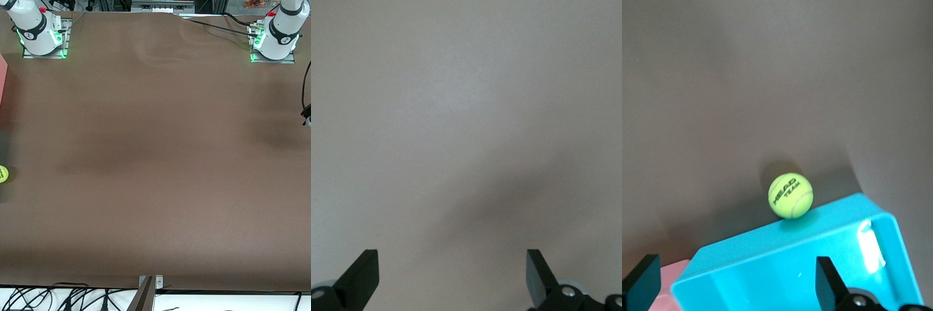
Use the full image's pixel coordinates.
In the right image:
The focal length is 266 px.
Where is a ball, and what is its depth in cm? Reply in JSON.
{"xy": [790, 195], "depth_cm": 37.5}
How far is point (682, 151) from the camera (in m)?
0.44
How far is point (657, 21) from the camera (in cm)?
38.5
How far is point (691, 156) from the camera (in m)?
0.44
